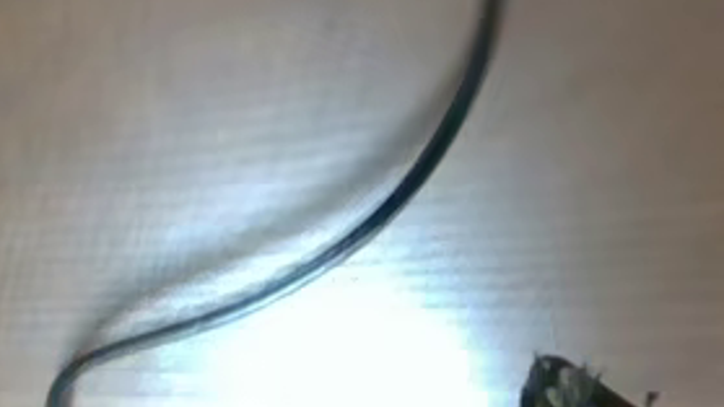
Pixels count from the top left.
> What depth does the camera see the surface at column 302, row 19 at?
0.211m
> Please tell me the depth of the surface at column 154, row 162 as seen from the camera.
0.228m
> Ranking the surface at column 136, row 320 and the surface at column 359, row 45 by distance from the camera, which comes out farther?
The surface at column 136, row 320
